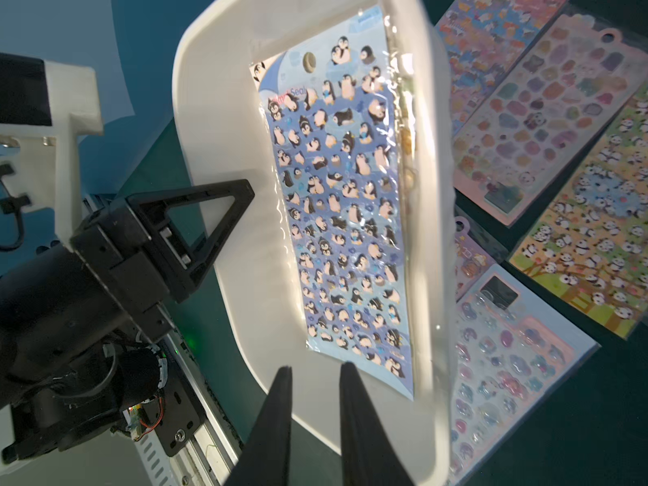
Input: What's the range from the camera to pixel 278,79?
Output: approx. 17.0 cm
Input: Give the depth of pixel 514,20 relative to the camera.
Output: approx. 29.7 cm
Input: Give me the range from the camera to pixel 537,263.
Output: approx. 27.1 cm
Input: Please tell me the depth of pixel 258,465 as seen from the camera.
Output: approx. 6.1 cm
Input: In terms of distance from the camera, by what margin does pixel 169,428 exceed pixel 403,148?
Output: approx. 21.3 cm
